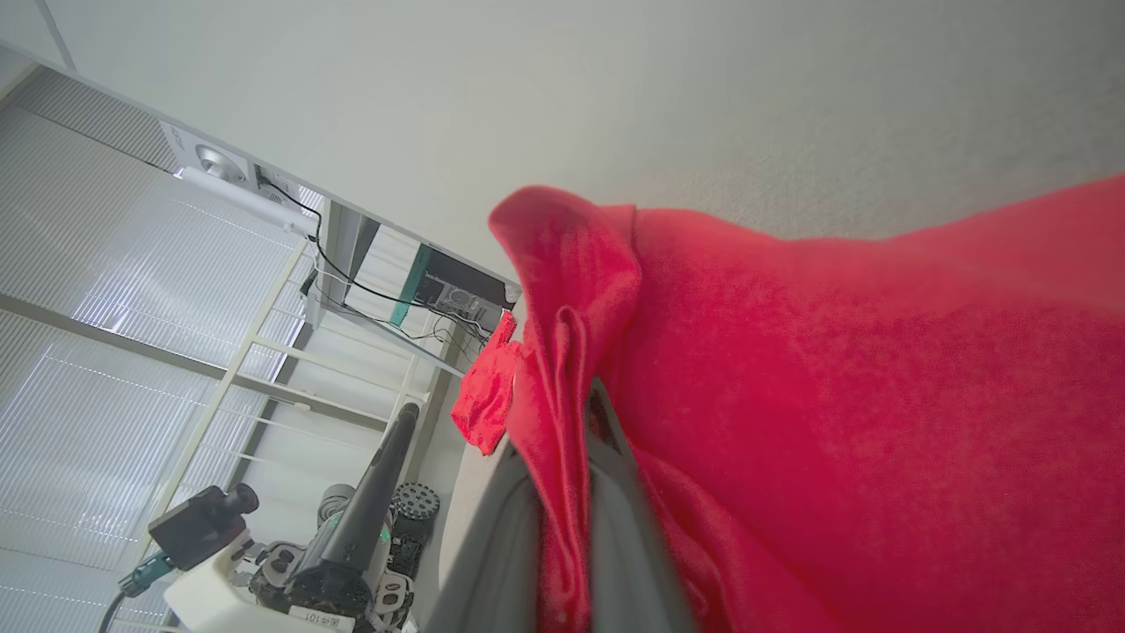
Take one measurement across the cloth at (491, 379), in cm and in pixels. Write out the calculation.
True size ≈ 18.4 cm
Endpoints: (470, 443), (513, 317)
Apparent size = sqrt((513 - 470)^2 + (443 - 317)^2) = 133 px
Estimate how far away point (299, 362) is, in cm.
229.8
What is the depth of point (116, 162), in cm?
209.0
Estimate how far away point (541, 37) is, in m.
0.588
